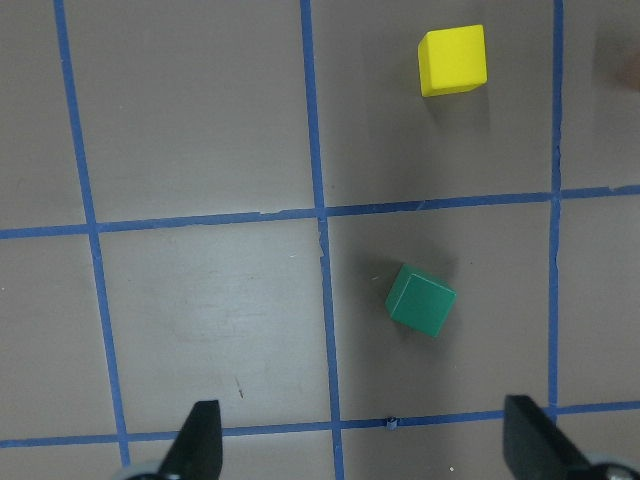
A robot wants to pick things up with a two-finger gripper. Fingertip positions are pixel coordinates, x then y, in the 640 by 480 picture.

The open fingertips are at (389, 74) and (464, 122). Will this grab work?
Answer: No

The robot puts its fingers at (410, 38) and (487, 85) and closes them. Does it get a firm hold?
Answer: Yes

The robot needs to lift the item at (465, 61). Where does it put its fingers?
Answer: [[447, 24], [449, 105]]

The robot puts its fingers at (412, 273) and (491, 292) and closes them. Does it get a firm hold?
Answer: No

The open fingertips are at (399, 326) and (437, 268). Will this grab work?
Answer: Yes

